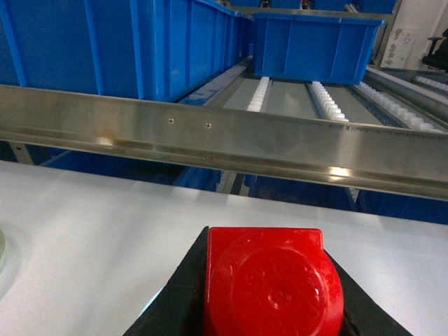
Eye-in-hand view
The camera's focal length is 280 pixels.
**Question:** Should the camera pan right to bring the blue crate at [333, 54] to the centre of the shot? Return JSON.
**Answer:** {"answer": "yes"}

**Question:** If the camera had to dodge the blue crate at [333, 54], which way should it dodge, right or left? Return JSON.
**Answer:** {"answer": "left"}

